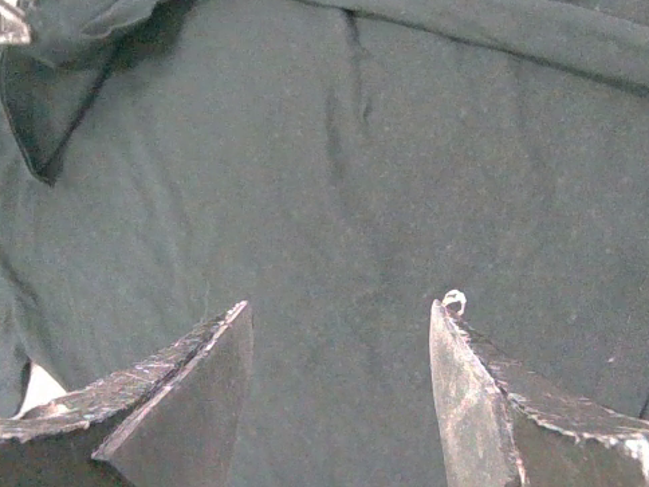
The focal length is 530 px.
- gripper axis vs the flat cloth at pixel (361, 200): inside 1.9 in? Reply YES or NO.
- NO
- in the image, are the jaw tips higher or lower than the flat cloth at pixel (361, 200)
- lower
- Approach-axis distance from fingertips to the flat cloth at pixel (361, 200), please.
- 6 in
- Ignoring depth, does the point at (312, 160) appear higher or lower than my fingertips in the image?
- higher
